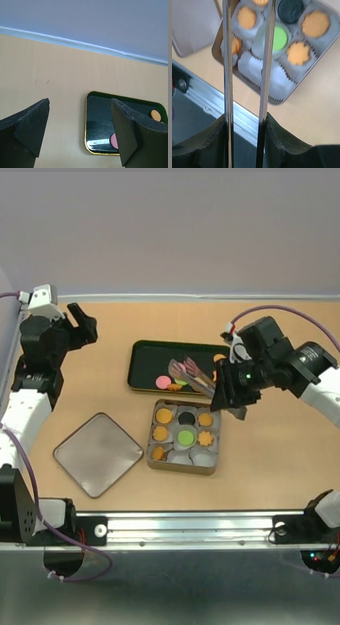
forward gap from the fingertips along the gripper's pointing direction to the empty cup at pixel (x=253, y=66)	189 mm
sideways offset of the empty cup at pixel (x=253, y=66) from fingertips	Right by 9 mm
